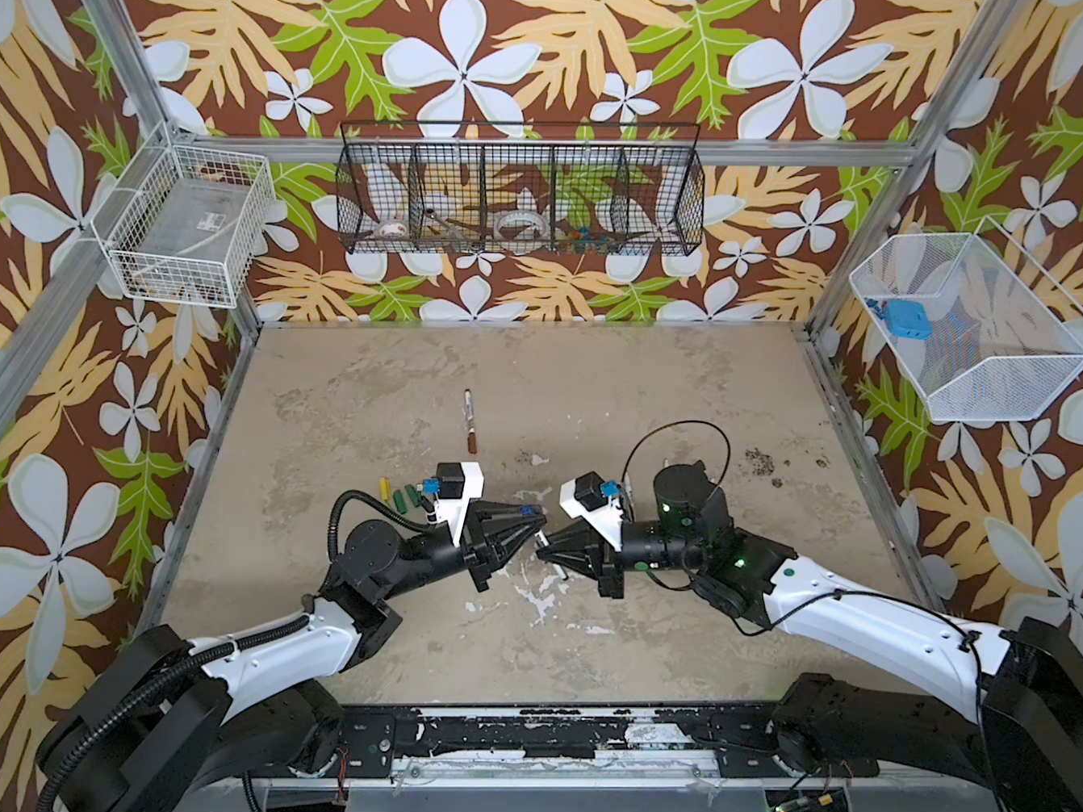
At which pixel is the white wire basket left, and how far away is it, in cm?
(187, 227), 86.9 cm
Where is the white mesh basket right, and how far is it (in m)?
(1005, 343), 0.787 m
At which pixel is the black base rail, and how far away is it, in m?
(660, 742), 0.765 m
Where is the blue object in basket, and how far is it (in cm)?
(906, 318), 87.3 cm
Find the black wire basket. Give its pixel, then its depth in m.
(485, 186), 0.983 m
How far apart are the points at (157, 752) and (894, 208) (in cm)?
123.2
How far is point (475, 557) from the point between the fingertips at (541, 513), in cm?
10.4
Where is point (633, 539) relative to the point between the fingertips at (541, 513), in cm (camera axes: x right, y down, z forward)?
10.2, 2.3, -3.0
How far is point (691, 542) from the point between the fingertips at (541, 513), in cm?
17.3
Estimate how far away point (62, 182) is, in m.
0.73
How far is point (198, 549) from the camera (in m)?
0.93
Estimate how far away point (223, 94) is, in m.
0.89
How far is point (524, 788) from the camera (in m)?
0.73
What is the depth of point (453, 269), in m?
1.16
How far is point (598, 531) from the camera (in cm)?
65.3
